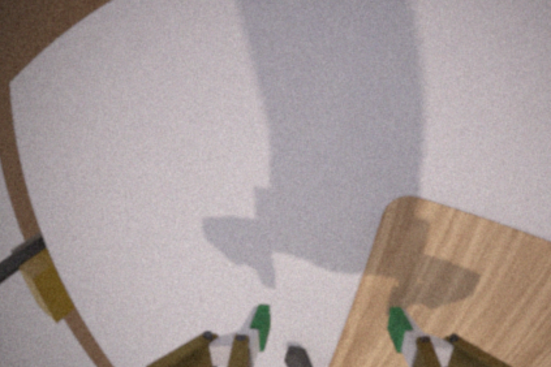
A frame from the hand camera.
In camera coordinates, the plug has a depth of 18 cm.
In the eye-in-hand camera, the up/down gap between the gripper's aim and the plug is 5 cm down.
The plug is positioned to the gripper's left.
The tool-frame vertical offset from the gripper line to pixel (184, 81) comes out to 13 cm up.
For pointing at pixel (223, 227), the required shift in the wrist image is up.
